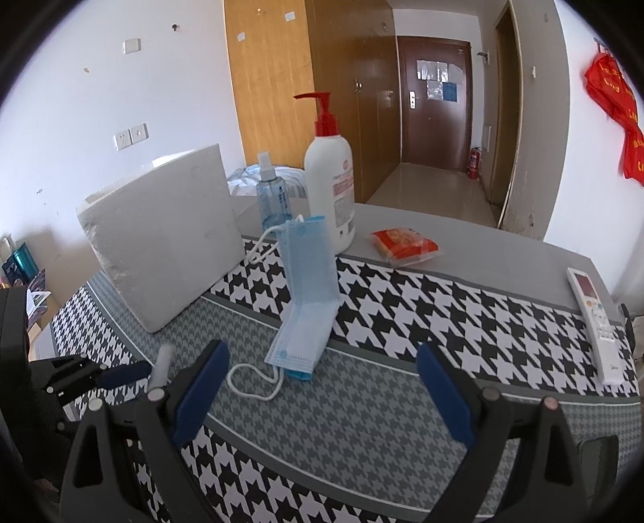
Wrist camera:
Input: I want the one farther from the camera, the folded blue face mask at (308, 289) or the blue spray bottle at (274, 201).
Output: Probably the blue spray bottle.
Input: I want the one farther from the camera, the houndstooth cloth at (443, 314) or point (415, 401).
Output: Probably the houndstooth cloth at (443, 314).
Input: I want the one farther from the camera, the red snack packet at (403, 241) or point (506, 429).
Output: Probably the red snack packet at (403, 241).
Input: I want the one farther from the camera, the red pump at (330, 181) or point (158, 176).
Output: Probably the red pump at (330, 181).
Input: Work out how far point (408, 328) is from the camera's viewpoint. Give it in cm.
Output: That's 21.4 cm.
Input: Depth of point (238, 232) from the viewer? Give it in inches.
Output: 11.8 in or so.
